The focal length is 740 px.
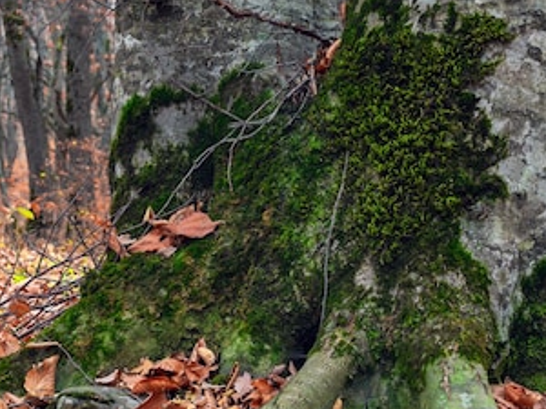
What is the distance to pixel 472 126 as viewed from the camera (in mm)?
2676

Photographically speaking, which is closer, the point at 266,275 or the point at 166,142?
the point at 266,275

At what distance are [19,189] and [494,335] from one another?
2474 cm

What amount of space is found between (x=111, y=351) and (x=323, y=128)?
124cm

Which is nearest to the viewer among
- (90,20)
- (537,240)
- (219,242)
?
(537,240)

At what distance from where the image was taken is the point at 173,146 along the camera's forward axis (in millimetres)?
3581

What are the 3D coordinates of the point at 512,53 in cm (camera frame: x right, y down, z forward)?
(87, -55, 267)

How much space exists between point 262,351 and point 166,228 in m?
0.74

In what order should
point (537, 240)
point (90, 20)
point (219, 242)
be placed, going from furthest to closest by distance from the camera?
point (90, 20) → point (219, 242) → point (537, 240)

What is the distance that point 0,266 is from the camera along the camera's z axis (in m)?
6.86

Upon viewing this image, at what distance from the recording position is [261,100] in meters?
3.46

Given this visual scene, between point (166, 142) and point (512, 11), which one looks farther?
point (166, 142)

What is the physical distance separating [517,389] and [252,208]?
1.29m

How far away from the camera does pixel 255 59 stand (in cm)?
354

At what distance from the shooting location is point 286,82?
3455 millimetres

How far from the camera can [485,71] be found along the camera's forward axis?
8.76ft

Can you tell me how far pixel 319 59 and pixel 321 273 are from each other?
0.94m

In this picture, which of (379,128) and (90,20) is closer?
(379,128)

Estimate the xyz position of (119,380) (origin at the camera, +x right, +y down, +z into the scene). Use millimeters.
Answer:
(-595, 685, 2858)

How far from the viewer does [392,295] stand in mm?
2651

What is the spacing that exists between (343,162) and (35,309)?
6.81ft

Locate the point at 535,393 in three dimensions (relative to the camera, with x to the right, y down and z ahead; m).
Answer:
(0.92, 0.66, 2.54)

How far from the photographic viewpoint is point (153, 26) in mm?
3647
